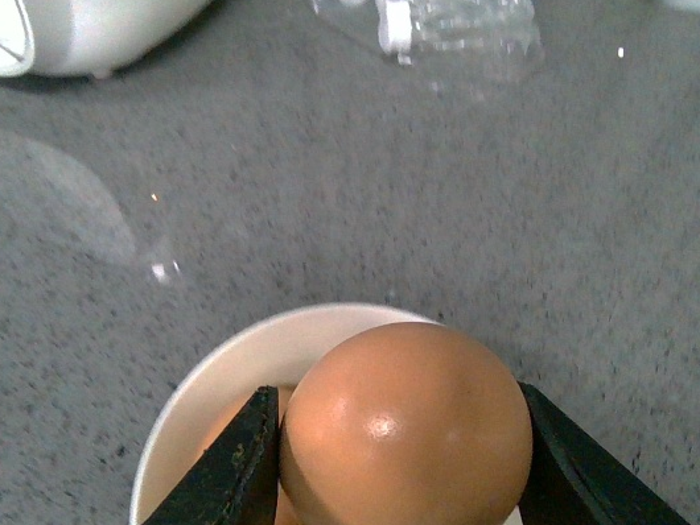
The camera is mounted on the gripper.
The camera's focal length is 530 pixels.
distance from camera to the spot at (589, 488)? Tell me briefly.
It's 0.070 m away.
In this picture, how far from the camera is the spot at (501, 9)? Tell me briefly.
That's 0.349 m.
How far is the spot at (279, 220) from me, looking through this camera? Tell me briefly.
Depth: 0.268 m.
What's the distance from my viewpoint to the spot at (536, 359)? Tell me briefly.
Approximately 0.220 m.
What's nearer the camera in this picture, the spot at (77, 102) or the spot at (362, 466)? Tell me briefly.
Closer: the spot at (362, 466)
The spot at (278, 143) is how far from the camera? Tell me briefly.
Close to 0.310 m.
